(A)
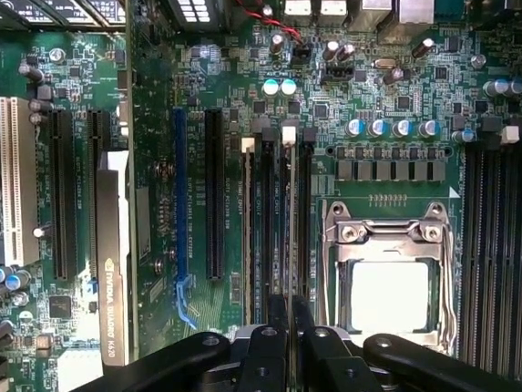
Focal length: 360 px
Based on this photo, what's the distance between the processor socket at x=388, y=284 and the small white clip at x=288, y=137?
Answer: ~96 millimeters.
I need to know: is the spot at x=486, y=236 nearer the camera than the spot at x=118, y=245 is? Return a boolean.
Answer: False
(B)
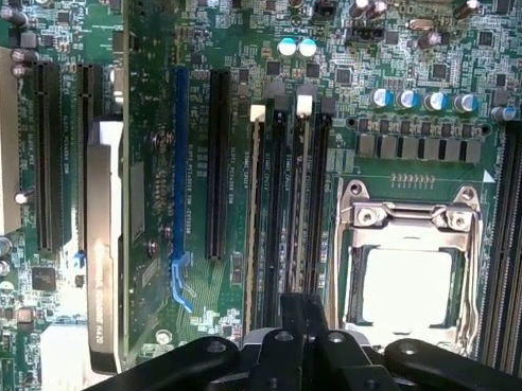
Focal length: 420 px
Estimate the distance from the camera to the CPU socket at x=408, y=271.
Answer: ~204 millimeters.
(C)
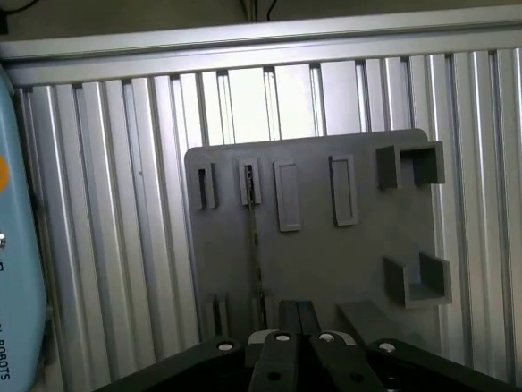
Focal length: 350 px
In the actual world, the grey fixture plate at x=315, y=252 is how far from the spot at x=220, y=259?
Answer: ~80 millimeters.
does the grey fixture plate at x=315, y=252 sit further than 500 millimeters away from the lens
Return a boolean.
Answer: False
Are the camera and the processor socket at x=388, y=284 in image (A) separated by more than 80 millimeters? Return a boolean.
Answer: True
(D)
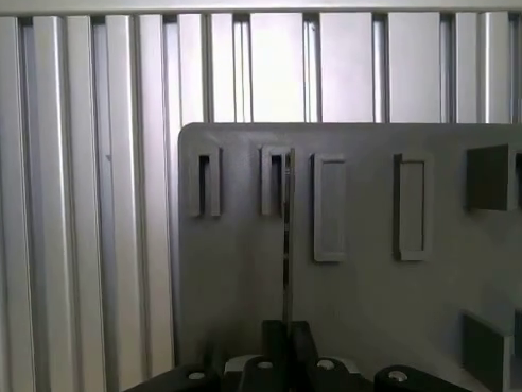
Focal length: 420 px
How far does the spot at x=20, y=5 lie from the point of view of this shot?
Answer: ~229 millimeters.
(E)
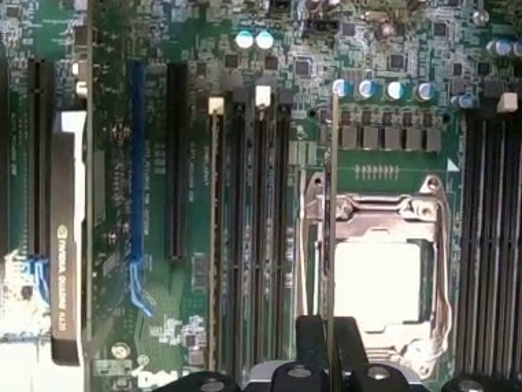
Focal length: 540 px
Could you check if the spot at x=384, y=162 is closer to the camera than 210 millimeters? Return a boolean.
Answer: False
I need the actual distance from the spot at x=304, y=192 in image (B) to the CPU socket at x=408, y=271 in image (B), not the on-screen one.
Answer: ~64 millimeters.
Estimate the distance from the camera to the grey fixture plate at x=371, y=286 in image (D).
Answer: ~234 millimeters.
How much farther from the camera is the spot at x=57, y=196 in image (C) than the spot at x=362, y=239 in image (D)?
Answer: 64 millimeters.
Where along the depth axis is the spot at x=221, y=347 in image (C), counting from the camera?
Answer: ~101 millimeters.
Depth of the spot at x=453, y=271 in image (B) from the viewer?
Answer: ~208 millimeters.
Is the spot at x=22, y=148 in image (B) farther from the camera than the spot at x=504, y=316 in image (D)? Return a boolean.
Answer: False
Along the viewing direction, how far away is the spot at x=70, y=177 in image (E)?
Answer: ~184 millimeters.
